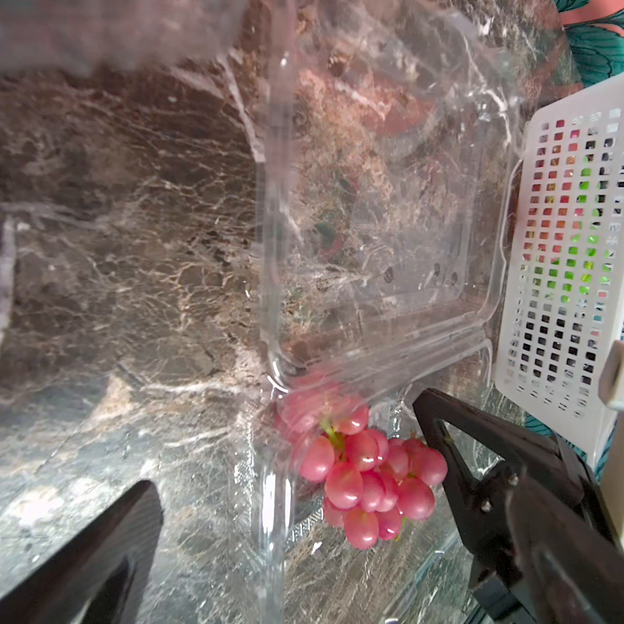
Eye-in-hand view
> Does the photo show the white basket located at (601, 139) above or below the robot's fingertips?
above
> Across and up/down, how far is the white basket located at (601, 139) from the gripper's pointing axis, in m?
right 0.222 meters, then up 0.062 meters
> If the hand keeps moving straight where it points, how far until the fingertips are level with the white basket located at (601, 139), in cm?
25.3 centimeters
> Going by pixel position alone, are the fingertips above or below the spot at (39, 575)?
above
